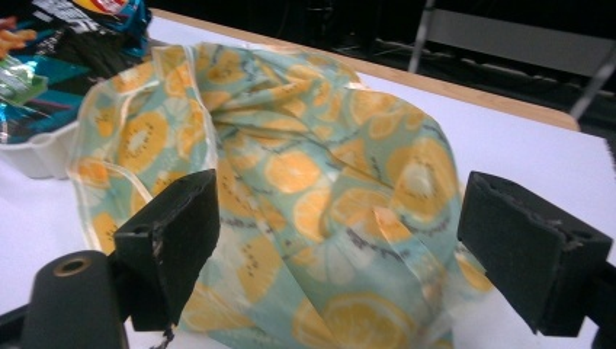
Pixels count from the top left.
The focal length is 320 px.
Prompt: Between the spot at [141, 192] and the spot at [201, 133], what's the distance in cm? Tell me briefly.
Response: approx 5.7 cm

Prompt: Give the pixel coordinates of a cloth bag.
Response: [305, 167]

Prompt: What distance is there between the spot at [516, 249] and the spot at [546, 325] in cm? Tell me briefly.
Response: Estimated: 1.6 cm.

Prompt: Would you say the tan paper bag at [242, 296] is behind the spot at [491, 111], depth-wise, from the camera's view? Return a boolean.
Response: I can't tell, because I don't see any tan paper bag.

